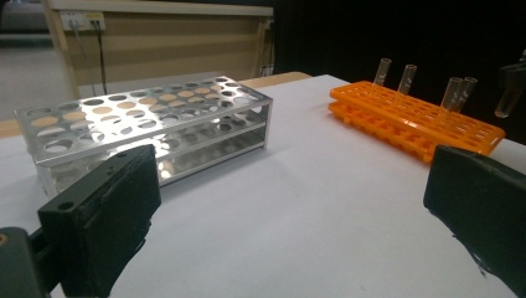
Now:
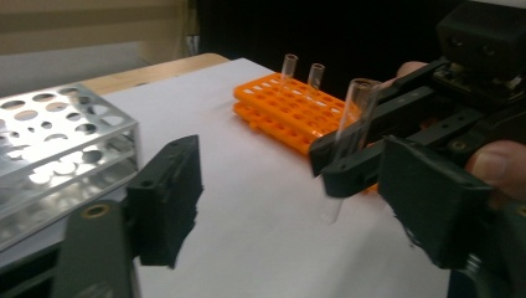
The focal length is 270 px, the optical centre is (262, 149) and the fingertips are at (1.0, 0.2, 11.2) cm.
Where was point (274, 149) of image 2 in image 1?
[366, 139]
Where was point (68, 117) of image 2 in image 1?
[225, 94]
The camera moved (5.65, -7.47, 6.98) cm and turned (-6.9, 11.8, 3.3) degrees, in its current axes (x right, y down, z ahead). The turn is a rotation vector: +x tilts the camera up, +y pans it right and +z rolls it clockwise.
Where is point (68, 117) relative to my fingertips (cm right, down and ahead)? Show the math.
In image 1: (225, 94)
Lens distortion: small
Without the rotation = (225, 94) rotated by (6.9, -11.8, -3.3) degrees = (159, 59)
Shift in x = 159 - 68 = 91 px
Pixels from centre = 159 - 262 = -103 px
Depth = (focal length × move right - pixels from centre × move ahead) / shift = (270 × 5.65 - (-103) × 6.98) / 91 = (1525.5 - (-718.94)) / 91 = 2244.44 / 91 = 24.7 cm
Right of the camera ≈ -17.9 cm
Down from the camera ≈ -2.9 cm
Offset = (right, down, depth) - fingertips = (-17.9, -2.9, 24.7) - (1.0, 0.2, 11.2) = (-18.9, -3.1, 13.5) cm
Between the fingers? no
